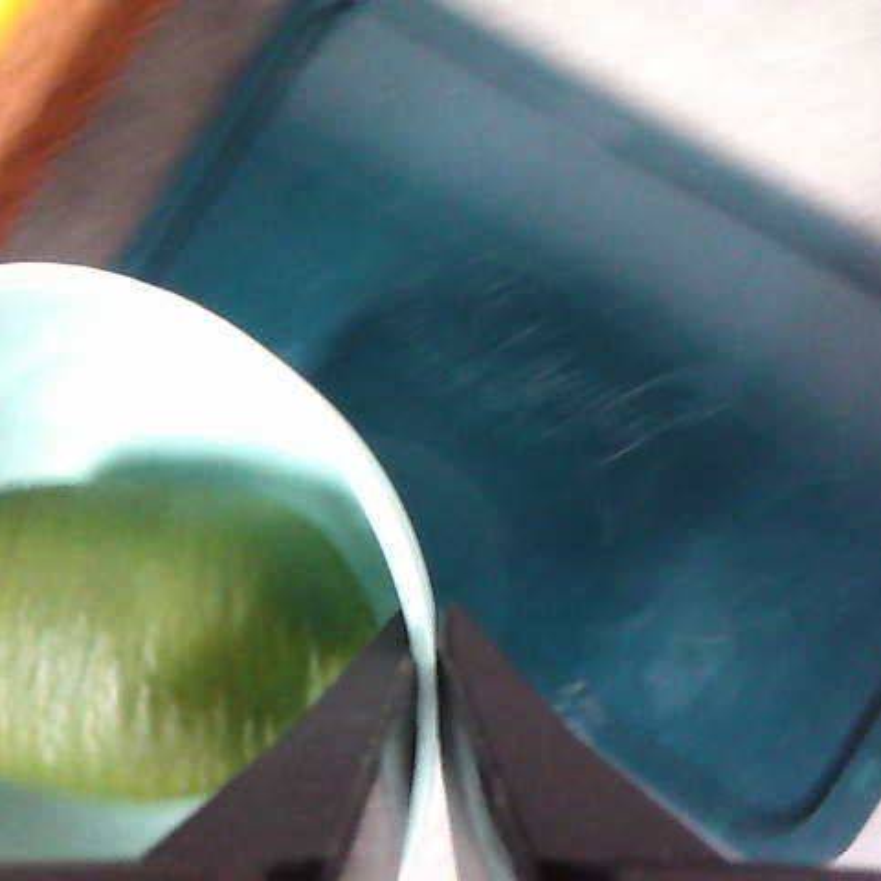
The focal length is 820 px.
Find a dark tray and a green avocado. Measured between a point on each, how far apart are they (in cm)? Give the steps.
Dark tray: pixel (680, 423), depth ≈ 23.6 cm
Green avocado: pixel (112, 641), depth ≈ 12.2 cm
Gap in the image plane ≈ 12.3 cm
Depth gap = 23.6 - 12.2 = 11.4 cm
Distance = √(gap in the image plane² + depth gap²) = √(12.3² + 11.4²) = 16.8 cm
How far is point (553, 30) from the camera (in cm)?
25.3
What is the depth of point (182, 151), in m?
0.268
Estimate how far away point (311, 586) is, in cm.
13.2
